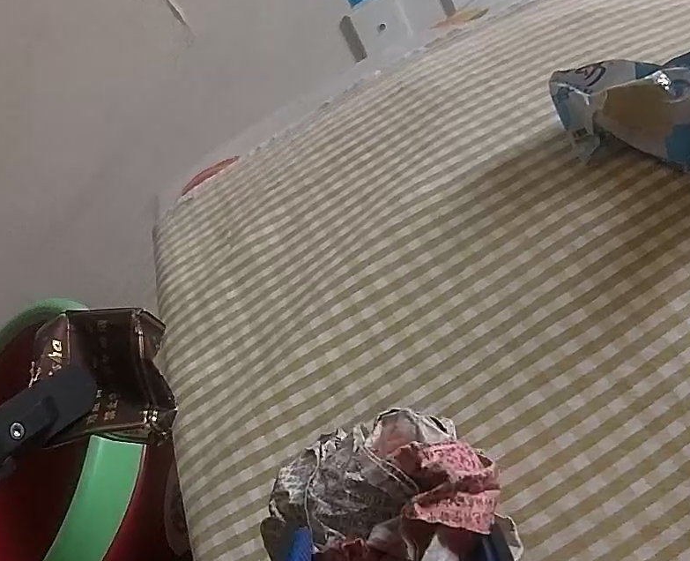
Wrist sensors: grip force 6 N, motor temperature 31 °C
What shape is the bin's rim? Round, like a ring
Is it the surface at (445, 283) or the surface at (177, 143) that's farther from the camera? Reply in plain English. The farther one is the surface at (177, 143).
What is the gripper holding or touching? A crumpled wad of printed paper
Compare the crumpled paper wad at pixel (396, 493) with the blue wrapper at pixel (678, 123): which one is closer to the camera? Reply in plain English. Looks like the crumpled paper wad.
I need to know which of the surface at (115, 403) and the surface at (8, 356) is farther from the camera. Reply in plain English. Probably the surface at (8, 356).
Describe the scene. A table with a checkered cloth stands against a pale wall, with a crumpled wad of printed paper at the near edge and a shiny blue and white wrapper on the far right. On the left, a dark brown wrapper with gold lettering is over a red bin with a green rim.
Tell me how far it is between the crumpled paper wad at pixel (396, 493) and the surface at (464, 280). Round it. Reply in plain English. About 0.15 m, straight-line.
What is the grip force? 6 N
